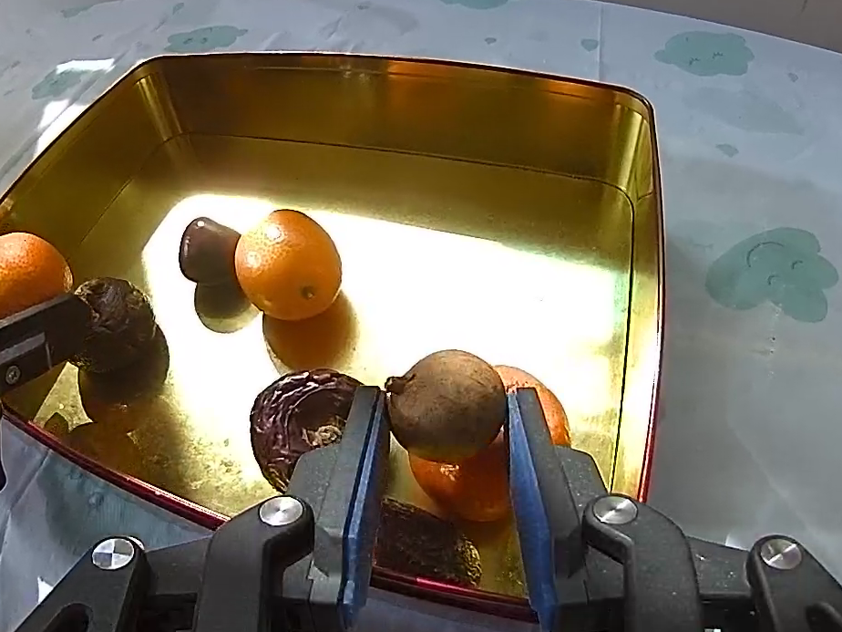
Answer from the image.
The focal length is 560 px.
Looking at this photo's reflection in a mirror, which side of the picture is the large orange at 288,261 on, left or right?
right
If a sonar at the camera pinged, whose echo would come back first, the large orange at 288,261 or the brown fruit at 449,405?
the brown fruit
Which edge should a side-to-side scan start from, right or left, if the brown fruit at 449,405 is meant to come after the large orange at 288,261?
left
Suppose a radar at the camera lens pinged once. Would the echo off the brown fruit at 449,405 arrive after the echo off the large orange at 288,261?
no
